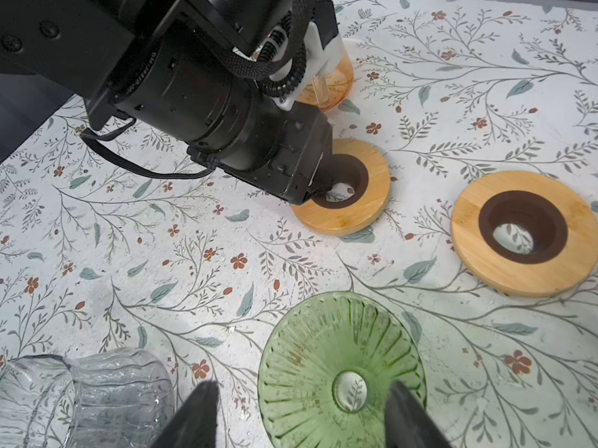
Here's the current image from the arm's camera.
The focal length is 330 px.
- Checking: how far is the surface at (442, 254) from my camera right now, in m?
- around 0.290 m
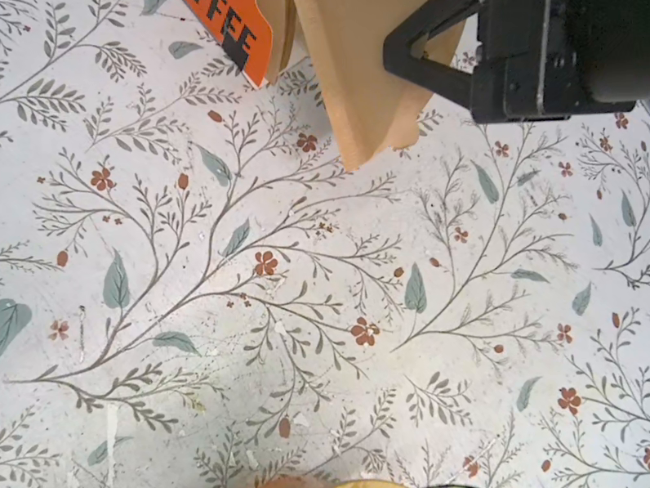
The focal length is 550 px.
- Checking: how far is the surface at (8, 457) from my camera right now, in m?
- around 0.244 m
